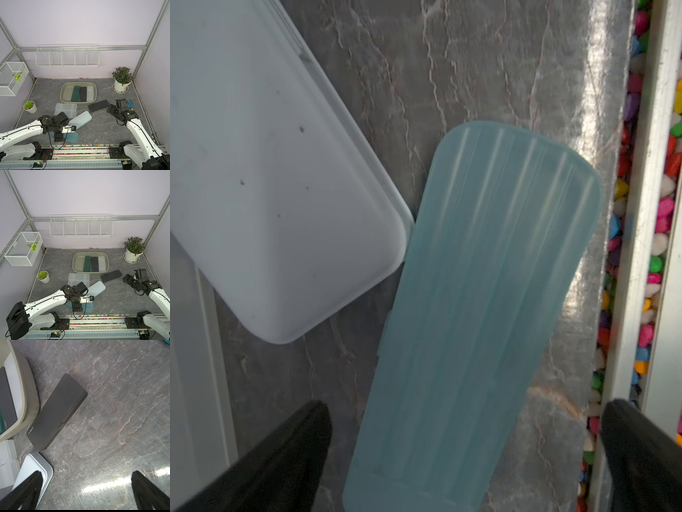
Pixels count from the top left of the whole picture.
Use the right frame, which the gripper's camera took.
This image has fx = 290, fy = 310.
(1) If the end effector wanted to touch the blue pencil case at 490,288, how should it shift along each of its own axes (cm)? Roughly is fine. Format: JSON Use signs: + is left and up and forward.
Solution: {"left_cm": -1, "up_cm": 1, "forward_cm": 5}
